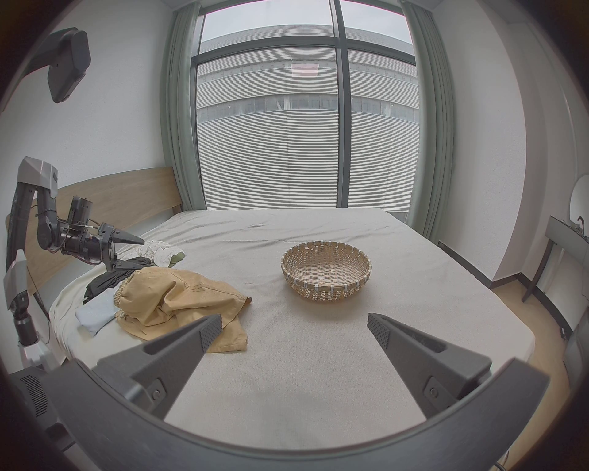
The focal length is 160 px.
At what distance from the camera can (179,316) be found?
321 mm

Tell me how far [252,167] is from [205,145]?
559 mm

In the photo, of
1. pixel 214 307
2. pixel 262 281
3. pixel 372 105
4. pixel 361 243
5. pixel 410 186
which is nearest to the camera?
pixel 214 307

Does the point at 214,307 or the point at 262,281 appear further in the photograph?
the point at 262,281

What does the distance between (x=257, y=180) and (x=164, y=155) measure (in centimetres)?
100.0

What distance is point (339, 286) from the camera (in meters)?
0.357

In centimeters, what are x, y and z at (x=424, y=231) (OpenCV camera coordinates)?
(128.3, -4.3, 130.3)

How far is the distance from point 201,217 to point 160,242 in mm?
563

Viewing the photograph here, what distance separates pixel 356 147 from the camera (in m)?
1.201

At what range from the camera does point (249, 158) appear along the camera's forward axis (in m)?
1.363

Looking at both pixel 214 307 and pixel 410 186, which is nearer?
pixel 214 307

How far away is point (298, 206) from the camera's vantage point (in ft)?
4.990

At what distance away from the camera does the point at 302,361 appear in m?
0.266

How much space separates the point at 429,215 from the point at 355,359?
1.576 m

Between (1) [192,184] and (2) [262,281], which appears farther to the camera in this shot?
(1) [192,184]

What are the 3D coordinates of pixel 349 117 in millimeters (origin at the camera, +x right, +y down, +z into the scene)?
(454, -975, 1086)

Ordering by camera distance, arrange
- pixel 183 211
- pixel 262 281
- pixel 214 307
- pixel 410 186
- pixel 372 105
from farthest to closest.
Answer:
pixel 183 211 → pixel 410 186 → pixel 372 105 → pixel 262 281 → pixel 214 307

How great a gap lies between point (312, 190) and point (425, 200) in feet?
3.515

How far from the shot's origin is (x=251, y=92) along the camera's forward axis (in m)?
1.123

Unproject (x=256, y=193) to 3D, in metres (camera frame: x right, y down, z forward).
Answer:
(-0.359, -0.407, 1.483)

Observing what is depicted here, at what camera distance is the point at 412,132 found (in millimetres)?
1085

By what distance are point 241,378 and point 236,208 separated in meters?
1.497

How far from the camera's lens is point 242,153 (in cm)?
134.7
